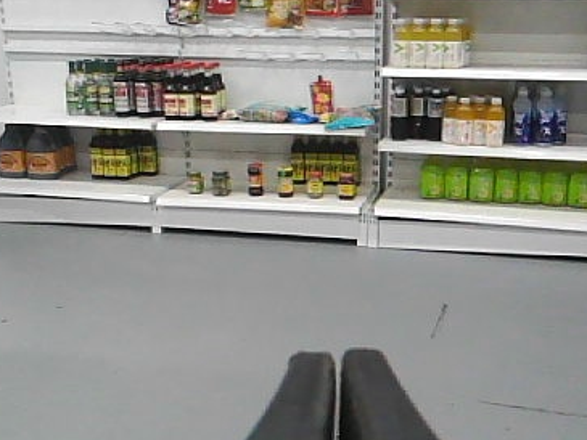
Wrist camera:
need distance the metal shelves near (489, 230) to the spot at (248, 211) roughly 96cm
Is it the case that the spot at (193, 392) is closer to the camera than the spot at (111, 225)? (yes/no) yes
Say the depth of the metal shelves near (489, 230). roughly 298cm
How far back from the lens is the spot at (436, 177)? roughly 317cm
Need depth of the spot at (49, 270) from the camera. roughly 292cm
